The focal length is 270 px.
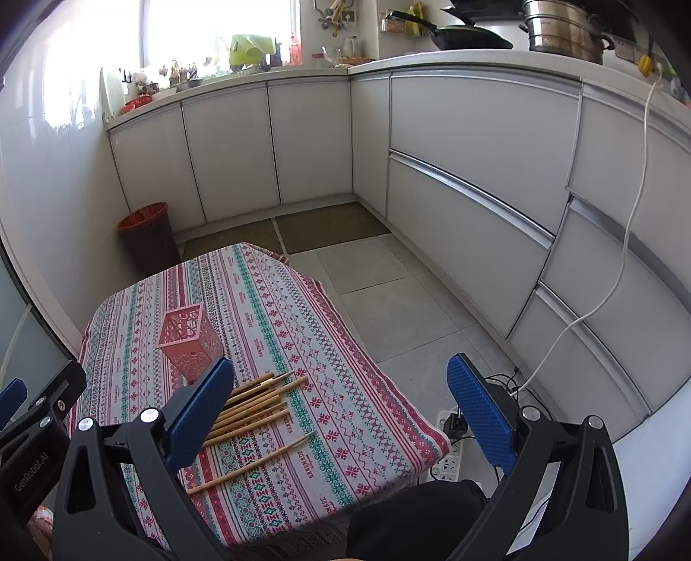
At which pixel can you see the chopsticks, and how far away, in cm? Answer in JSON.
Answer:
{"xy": [255, 409], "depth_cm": 34.1}

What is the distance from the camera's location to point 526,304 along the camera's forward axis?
0.530 metres

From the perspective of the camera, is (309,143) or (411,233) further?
(309,143)

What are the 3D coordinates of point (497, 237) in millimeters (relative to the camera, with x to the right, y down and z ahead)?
(391, -118, 576)

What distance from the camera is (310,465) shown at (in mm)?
282

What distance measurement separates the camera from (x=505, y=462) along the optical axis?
0.188 ft

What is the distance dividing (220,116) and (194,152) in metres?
0.206

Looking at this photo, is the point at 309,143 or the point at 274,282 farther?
the point at 309,143

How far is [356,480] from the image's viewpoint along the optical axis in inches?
10.39

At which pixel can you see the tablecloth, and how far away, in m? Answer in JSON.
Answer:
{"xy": [345, 388], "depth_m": 0.371}

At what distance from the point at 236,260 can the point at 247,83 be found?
2.888ft

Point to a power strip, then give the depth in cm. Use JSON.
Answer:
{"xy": [451, 464], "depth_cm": 44.5}

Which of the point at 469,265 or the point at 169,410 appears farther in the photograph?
the point at 469,265

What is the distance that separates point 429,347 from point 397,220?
0.557 m

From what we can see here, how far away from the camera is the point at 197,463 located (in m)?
0.270

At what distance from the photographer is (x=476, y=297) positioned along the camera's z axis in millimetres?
717

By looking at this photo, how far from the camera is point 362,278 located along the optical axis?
980 millimetres

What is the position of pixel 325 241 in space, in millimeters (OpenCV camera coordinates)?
(-70, -196, 1191)

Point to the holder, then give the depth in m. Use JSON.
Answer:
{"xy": [189, 340], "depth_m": 0.315}

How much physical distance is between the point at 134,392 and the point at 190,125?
111.7cm

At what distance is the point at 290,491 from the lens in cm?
25.3
